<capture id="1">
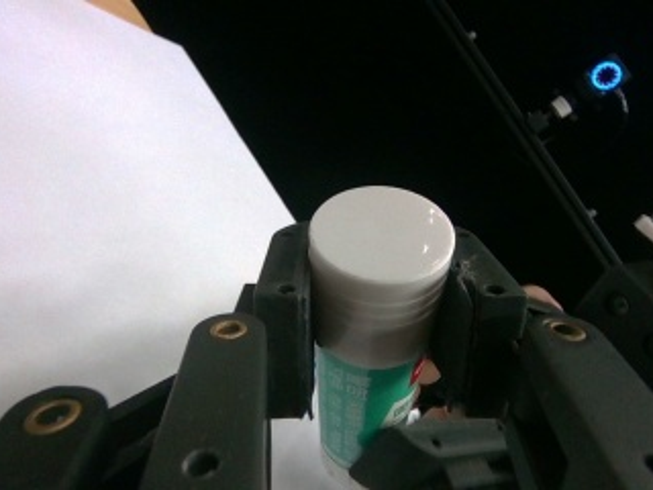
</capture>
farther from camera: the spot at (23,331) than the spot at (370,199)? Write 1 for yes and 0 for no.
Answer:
1
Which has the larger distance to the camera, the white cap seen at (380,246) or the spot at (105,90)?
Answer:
spot at (105,90)
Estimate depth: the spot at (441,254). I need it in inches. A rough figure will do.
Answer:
3
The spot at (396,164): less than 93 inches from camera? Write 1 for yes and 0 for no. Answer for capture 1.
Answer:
1
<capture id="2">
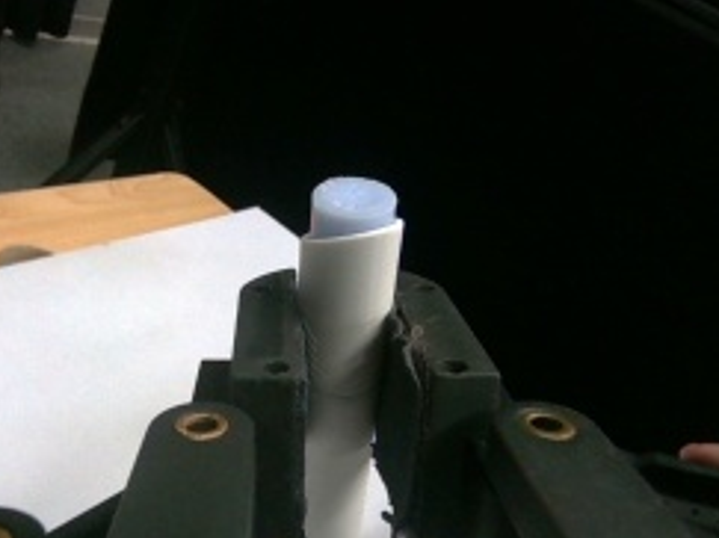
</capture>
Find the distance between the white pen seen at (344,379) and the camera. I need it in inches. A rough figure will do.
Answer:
4
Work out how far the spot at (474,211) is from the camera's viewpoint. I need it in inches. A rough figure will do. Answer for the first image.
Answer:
42
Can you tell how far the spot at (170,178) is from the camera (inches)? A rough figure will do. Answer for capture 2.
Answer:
25
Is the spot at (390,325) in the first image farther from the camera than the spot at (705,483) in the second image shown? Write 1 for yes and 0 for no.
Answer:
0
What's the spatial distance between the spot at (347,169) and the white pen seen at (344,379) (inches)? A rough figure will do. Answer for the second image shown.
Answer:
48
